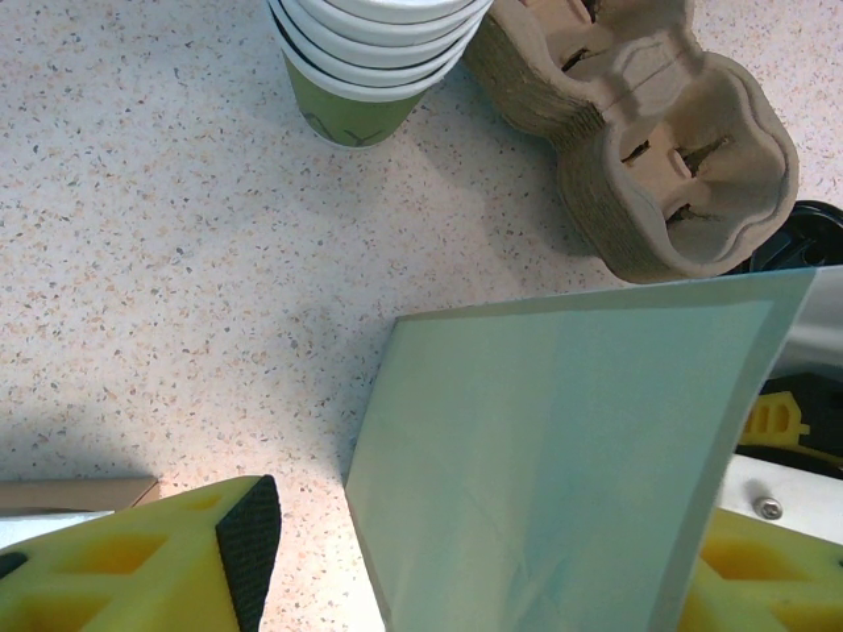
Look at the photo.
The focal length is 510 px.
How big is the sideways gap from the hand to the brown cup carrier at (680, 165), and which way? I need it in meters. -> 0.148 m to the right.
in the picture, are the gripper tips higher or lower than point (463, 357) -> Lower.
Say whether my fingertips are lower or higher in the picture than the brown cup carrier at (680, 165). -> Lower.
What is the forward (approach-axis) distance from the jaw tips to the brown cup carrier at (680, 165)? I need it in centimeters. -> 24.5 cm.
